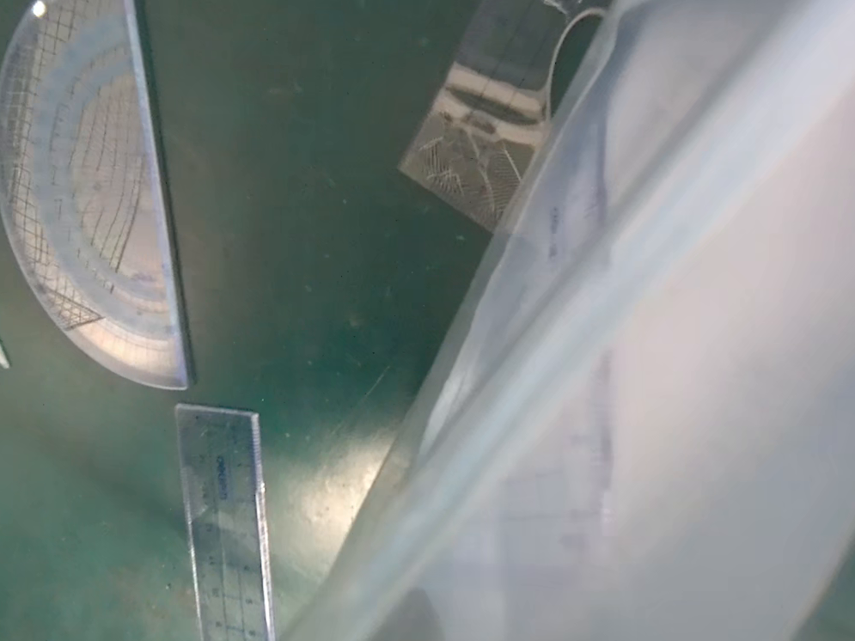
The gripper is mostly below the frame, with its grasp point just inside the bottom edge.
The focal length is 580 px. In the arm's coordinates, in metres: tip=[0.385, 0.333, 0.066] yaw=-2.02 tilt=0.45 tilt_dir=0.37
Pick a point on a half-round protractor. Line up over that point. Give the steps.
Half-round protractor: at (75, 139)
Going straight down, the gripper lands at: (460, 490)
Gap right in the image ≈ -0.109 m
Gap up in the image ≈ 0.079 m
Image right, in the arm's axes = (cos(yaw), sin(yaw)) = (cos(-2.02), sin(-2.02)) = (-0.434, -0.901)
Image up, in the arm's axes = (-sin(yaw), cos(yaw)) = (0.901, -0.434)
Move = gap right × image right + gap up × image up = -0.109 × (-0.434, -0.901) + 0.079 × (0.901, -0.434) = (0.118, 0.064) m
Target = tip + move = (0.385, 0.333) + (0.118, 0.064) = (0.503, 0.397) m
Length of the move = √(0.118² + 0.064²) = 0.134 m
Lined up already (within 0.02 m)? 0.134 ≥ 0.02, so no
